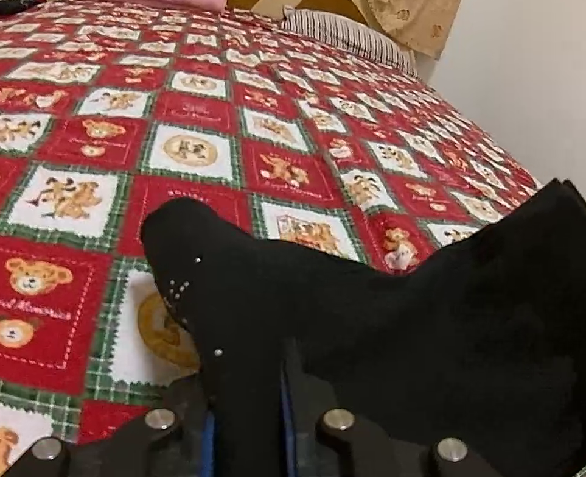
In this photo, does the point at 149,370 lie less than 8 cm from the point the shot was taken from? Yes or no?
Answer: No.
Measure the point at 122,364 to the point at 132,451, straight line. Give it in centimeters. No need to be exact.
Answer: Approx. 11 cm.
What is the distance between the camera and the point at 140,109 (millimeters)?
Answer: Approx. 357 mm.
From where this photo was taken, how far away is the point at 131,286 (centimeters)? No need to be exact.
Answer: Approx. 19 cm.
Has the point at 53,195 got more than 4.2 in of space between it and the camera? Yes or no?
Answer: Yes.
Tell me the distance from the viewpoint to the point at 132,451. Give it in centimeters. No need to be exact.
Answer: Approx. 6 cm.
